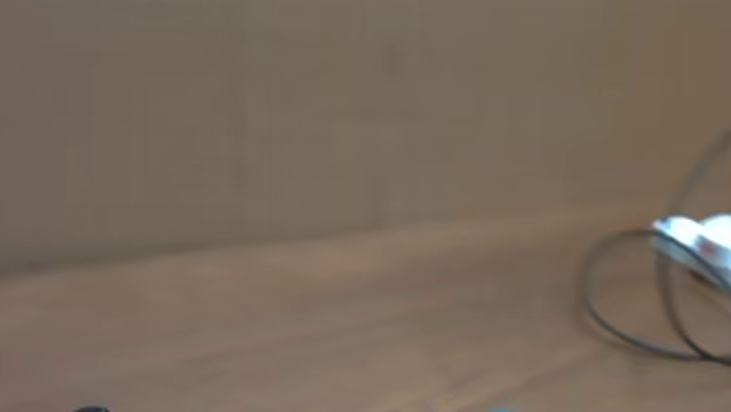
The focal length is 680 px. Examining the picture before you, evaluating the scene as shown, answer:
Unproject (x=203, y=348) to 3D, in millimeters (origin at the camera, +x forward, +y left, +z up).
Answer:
(540, 122, -109)

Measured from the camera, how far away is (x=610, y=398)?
493 millimetres

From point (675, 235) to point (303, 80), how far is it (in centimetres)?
41.7

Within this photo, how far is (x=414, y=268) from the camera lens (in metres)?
0.660

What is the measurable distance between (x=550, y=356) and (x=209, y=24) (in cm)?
39.8

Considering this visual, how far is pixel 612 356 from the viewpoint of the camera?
0.541 m

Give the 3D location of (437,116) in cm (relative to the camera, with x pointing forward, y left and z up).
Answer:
(70.9, -7.7, 9.4)

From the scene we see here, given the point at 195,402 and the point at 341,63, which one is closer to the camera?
the point at 195,402

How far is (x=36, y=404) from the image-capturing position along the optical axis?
0.480 m

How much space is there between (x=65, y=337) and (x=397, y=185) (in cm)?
34.1

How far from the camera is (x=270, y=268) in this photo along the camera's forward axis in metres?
0.651

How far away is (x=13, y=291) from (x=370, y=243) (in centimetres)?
31.4

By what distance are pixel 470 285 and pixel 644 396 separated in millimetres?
192

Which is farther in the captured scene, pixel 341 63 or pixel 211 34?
pixel 341 63

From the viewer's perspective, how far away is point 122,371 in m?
0.513

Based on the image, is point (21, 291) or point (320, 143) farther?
point (320, 143)

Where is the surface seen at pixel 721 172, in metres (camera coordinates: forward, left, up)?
(0.906, -0.505, 0.048)

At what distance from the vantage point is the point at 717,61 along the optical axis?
81.7 centimetres

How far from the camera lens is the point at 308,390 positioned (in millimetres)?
499

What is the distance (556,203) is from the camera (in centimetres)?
81.5

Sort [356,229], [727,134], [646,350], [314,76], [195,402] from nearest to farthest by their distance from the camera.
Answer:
[195,402] < [646,350] < [314,76] < [356,229] < [727,134]

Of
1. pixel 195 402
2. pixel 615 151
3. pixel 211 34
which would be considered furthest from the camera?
pixel 615 151

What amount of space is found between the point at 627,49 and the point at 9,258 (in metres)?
0.664
